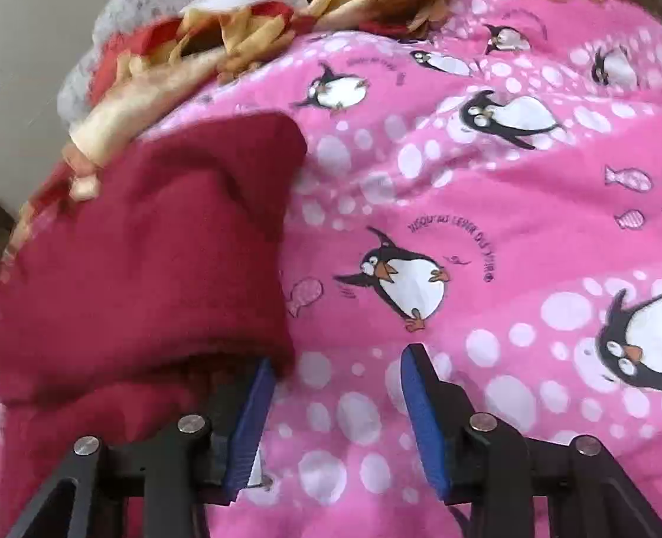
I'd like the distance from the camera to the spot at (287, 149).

Approximately 18.6 centimeters

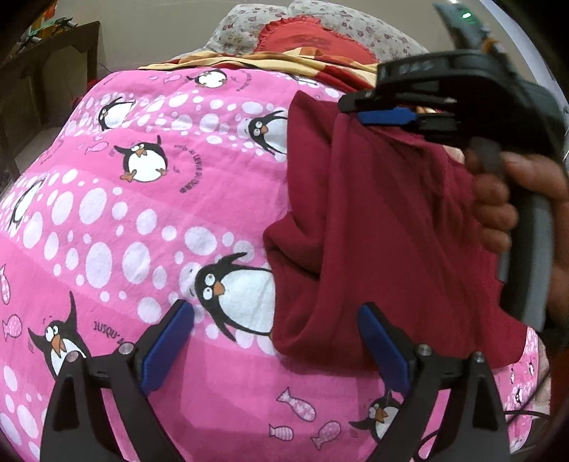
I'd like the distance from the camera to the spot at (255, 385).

Approximately 9.4 centimeters

